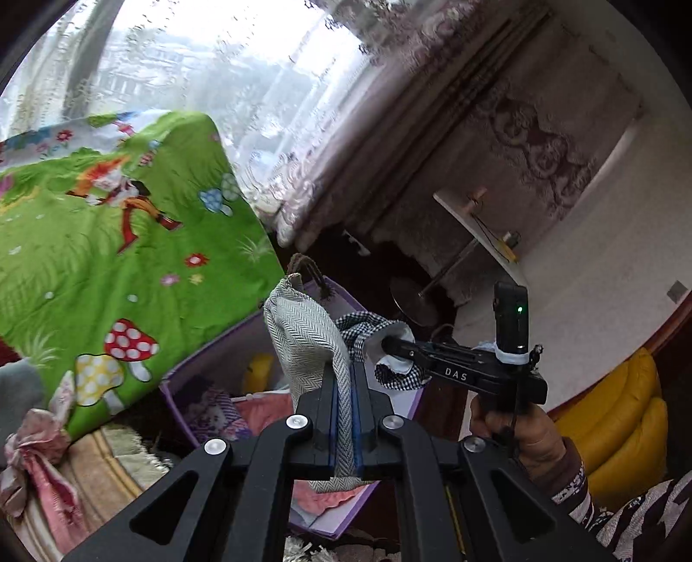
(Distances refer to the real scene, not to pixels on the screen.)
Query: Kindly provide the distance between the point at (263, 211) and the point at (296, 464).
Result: 1.342 m.
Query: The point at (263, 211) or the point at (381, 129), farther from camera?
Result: The point at (263, 211).
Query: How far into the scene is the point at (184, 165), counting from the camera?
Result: 0.346 m.
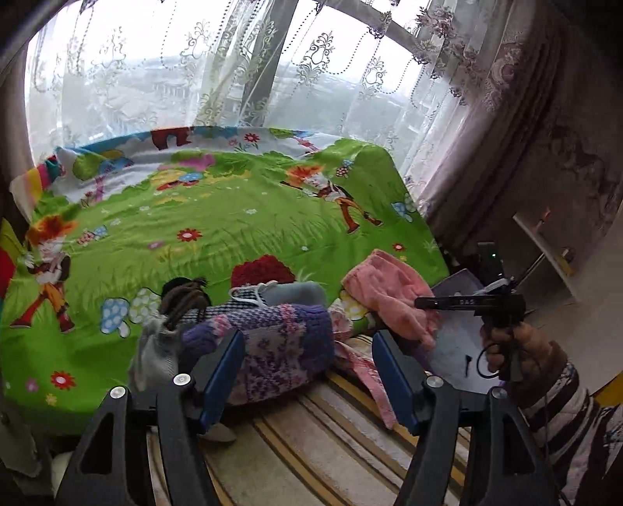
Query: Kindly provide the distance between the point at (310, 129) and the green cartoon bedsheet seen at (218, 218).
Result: 0.547 m.
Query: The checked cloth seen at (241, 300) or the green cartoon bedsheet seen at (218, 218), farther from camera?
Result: The green cartoon bedsheet.
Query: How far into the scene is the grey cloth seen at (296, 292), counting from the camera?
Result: 0.256 m.
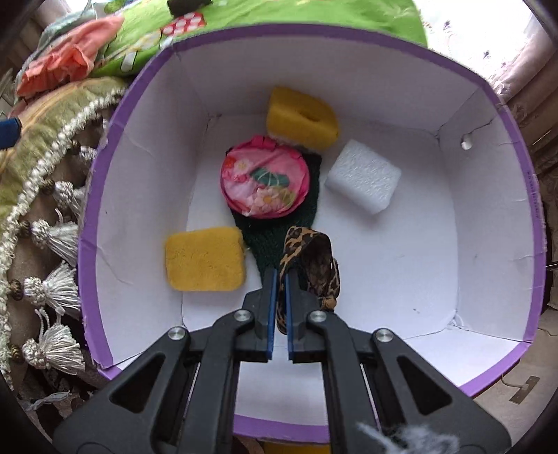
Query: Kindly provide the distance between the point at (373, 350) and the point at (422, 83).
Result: 0.220 m.
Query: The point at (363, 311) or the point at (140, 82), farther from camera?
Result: The point at (363, 311).
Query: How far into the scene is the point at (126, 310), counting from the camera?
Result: 0.108 m.
